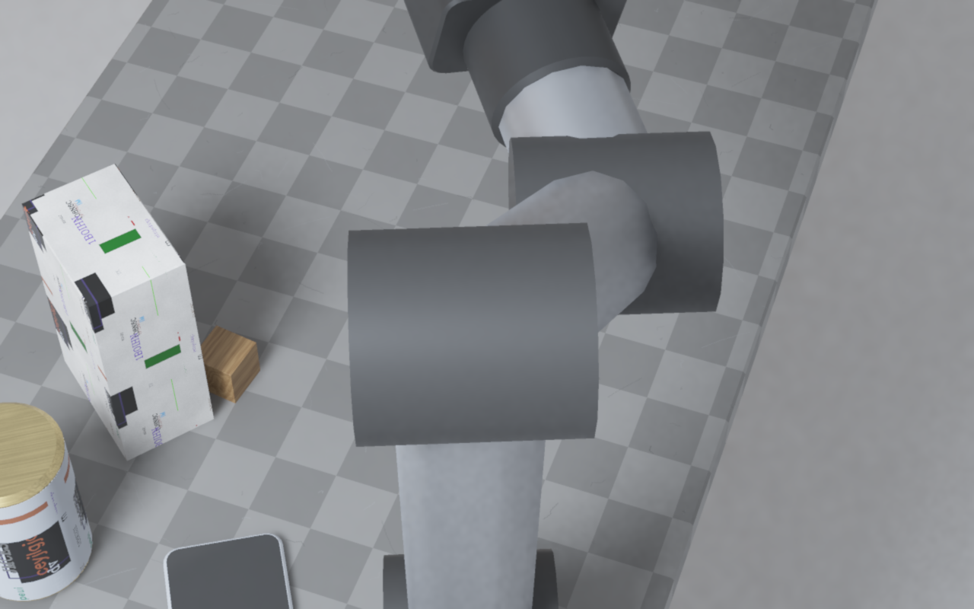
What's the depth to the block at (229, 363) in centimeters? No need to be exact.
about 125 cm
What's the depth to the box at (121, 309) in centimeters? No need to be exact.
about 114 cm
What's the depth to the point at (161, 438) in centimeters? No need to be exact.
about 124 cm
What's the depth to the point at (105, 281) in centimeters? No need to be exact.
about 113 cm
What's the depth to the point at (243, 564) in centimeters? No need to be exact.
about 118 cm
